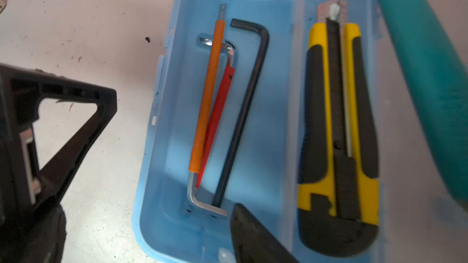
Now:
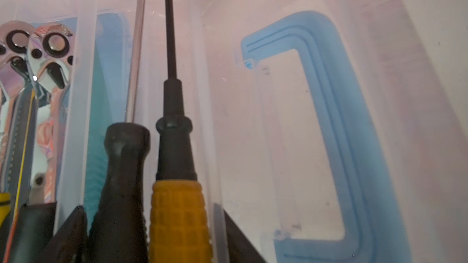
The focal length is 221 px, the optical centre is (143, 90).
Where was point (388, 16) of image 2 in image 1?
out of view
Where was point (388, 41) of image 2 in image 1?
out of view
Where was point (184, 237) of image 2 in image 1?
moved
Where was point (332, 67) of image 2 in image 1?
out of view
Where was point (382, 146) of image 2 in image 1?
out of view
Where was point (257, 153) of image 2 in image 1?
out of view
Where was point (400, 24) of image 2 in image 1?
out of view
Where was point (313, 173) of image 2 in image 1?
out of view
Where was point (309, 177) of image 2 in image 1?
out of view
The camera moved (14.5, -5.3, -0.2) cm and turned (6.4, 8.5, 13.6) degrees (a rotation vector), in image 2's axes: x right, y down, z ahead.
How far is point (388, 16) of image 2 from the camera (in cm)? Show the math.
Match in image 1: out of view, so can't triangulate
Depth ≈ 24.7 cm
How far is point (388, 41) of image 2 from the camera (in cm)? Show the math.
Match in image 1: out of view, so can't triangulate
Depth ≈ 23.8 cm
